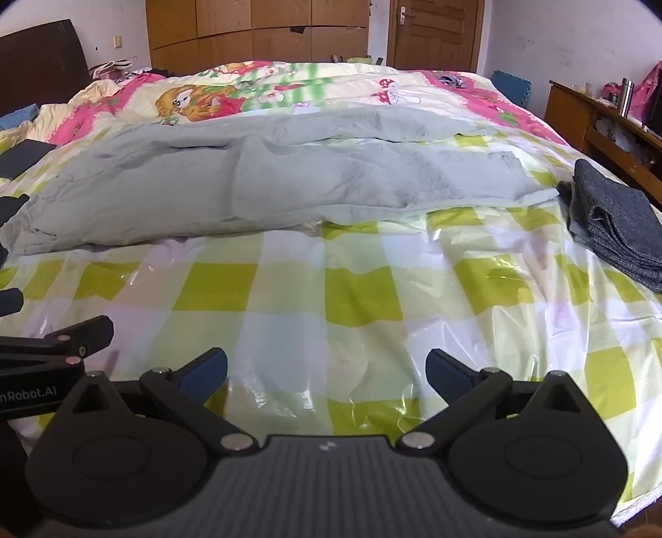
From where the picture was taken, pixel x=432, y=383 is about 121 mm away.
When pixel x=196, y=42 and pixel x=434, y=435 are compared by camera distance, the farther is pixel x=196, y=42.
Of pixel x=283, y=48 and pixel x=71, y=215, the one nearer the lens is pixel x=71, y=215.
In camera coordinates, pixel x=83, y=207 has a depth of 298 mm.
The distance between the camera and pixel x=185, y=237 comes out to 262 mm.
